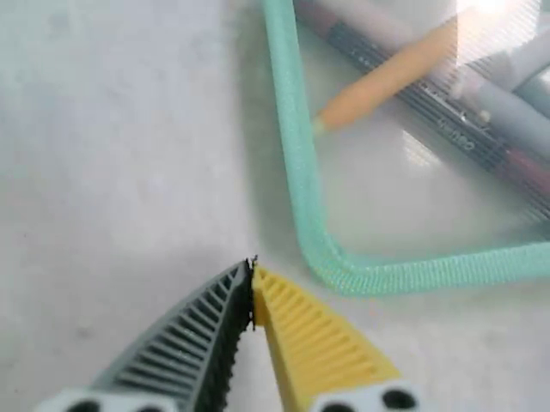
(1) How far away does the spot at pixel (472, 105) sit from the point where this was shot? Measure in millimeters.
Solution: The depth is 166 millimeters.
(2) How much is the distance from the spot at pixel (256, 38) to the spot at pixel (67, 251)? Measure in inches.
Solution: approx 5 inches
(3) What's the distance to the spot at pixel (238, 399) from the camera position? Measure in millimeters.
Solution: About 151 millimeters from the camera.
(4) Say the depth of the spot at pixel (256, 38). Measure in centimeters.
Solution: Estimated at 18 centimeters.
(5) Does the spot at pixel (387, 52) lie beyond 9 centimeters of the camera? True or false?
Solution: true
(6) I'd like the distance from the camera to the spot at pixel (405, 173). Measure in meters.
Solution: Around 0.16 meters.
